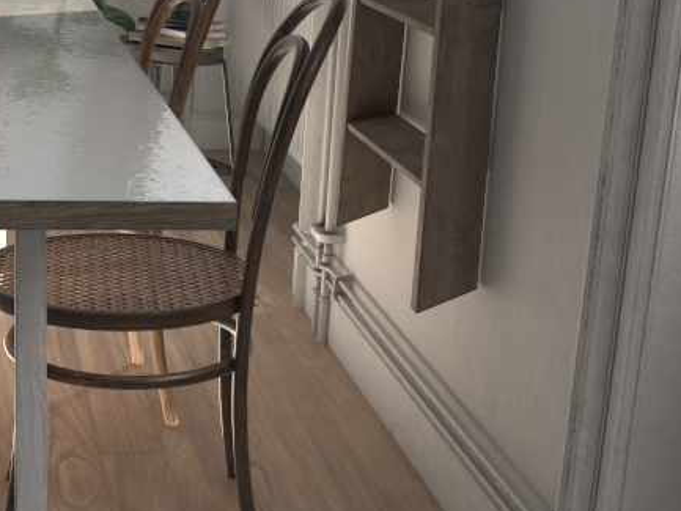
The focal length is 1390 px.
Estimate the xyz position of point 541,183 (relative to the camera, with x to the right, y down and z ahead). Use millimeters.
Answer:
(310, -111, 2129)

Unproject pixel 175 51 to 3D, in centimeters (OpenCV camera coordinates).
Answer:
(-48, -60, 414)

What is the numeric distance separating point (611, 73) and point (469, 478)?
34.4 inches

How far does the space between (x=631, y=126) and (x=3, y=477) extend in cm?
136

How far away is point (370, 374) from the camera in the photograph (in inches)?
117

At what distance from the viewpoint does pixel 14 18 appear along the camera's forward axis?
2.60 m

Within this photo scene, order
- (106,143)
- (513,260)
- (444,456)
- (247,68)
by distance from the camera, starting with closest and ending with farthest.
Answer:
(106,143), (513,260), (444,456), (247,68)

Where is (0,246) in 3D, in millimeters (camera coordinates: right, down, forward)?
(-780, -23, 3302)

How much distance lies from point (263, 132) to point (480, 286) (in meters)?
3.06

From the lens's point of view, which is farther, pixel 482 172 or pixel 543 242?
pixel 482 172

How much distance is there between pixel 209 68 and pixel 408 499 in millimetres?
2992

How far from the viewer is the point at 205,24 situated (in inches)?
102

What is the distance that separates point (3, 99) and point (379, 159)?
44.5 inches

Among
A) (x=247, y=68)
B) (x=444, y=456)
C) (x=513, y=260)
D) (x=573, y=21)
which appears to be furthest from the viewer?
(x=247, y=68)

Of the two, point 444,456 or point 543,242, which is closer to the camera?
point 543,242

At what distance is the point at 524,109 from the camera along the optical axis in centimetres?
220

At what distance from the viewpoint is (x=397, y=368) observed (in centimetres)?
275

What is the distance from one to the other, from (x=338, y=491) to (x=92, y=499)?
1.43 feet

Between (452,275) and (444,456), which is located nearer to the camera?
(452,275)

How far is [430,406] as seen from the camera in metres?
2.57

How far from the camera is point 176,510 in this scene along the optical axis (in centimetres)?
246

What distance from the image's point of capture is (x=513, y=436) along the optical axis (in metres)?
2.25

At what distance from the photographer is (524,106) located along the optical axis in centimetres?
219
